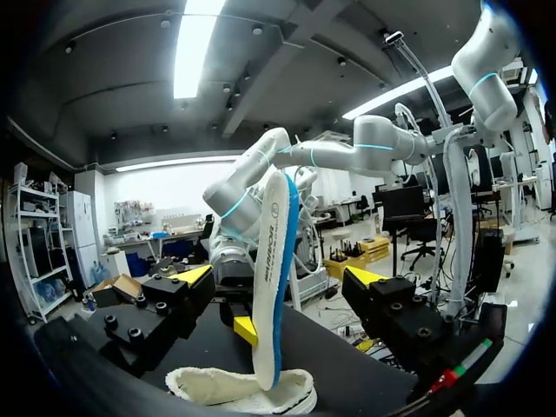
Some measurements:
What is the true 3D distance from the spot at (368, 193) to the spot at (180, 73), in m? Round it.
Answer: around 6.9 m
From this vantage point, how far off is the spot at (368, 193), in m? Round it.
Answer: around 6.5 m
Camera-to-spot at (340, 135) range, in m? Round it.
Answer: around 4.7 m
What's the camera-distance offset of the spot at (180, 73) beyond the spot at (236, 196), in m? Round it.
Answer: around 0.9 m
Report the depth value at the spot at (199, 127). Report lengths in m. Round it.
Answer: around 4.0 m
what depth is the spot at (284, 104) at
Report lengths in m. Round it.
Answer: around 3.9 m
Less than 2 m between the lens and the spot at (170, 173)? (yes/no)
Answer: no
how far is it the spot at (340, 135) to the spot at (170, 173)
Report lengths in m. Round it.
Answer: around 4.7 m
